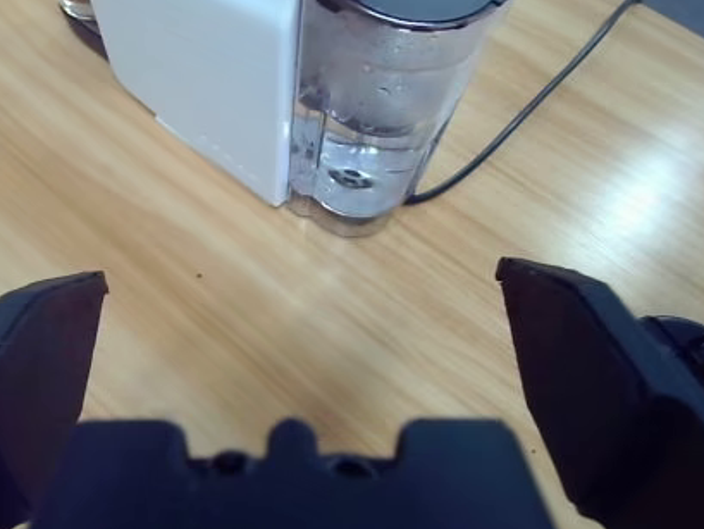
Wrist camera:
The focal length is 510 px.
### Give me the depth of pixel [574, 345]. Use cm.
9.3 cm

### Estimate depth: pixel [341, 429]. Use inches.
11.6 in

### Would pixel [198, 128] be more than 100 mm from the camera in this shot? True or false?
True

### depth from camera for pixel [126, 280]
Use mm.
317 mm

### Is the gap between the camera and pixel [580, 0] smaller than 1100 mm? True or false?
True

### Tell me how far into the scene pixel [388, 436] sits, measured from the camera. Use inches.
11.7 in

